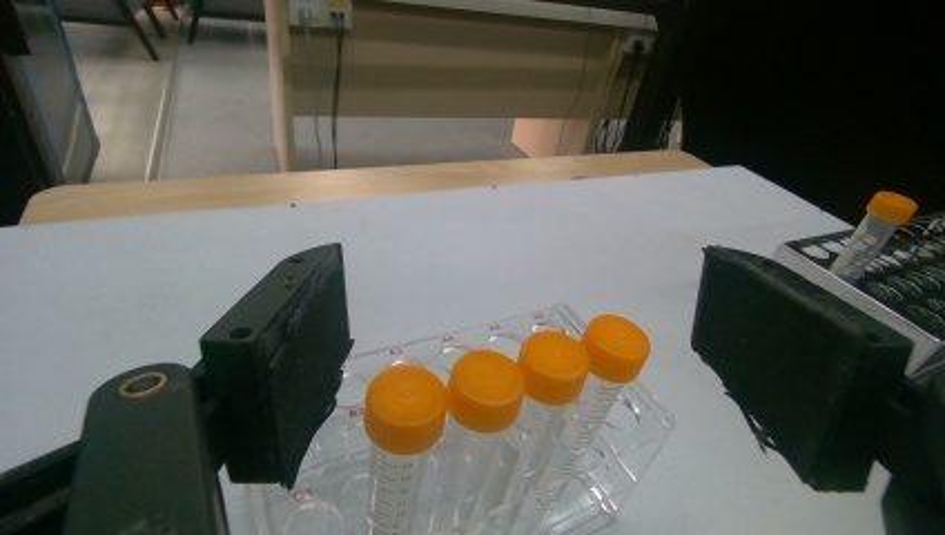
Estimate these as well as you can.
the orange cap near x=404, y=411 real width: 2.0 cm
